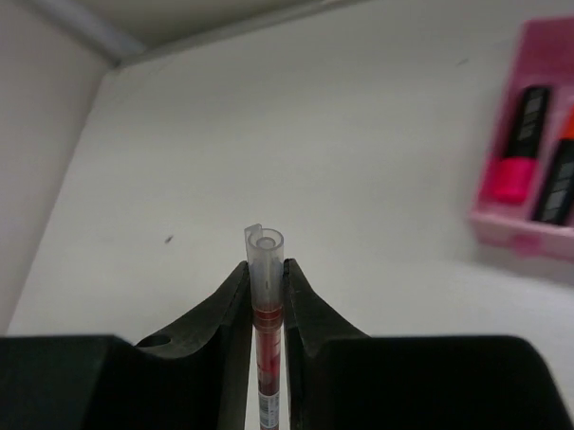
Checking: how far is the spot at (x=269, y=202) from my camera right now?
About 452 mm.
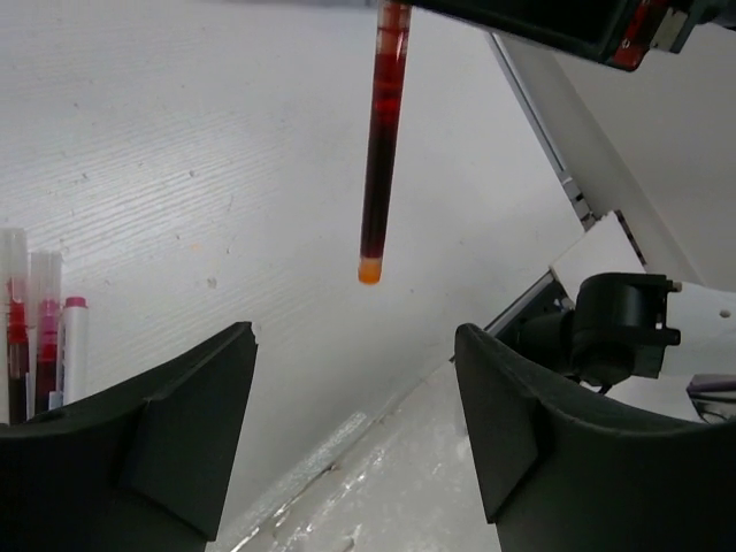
Checking: how far is the spot at (x=485, y=357) from my camera right now?
About 110 mm.
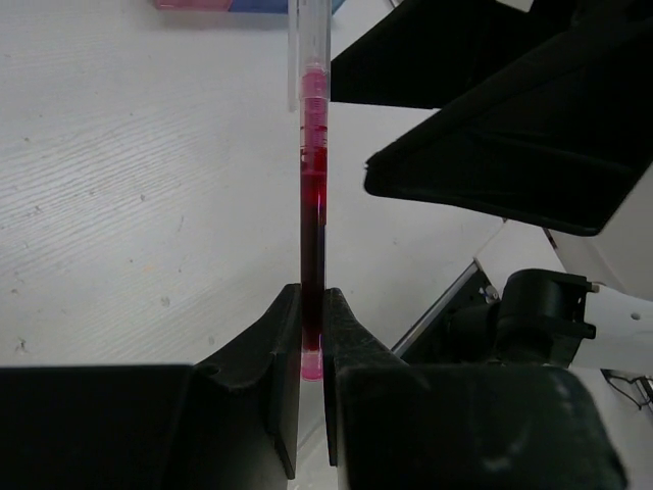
Checking: how far is the spot at (x=360, y=232) from my camera right now?
About 428 mm.
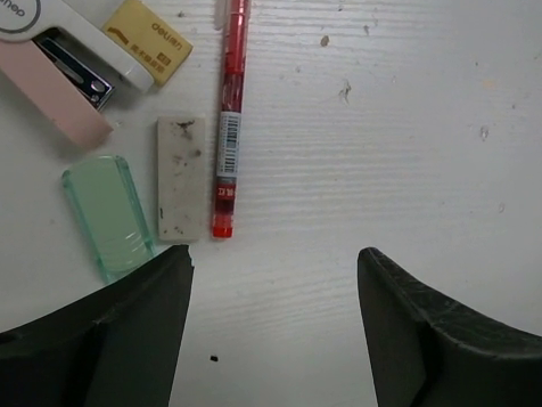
Checking: how far is the spot at (x=531, y=332) from my camera right now?
About 272 mm.
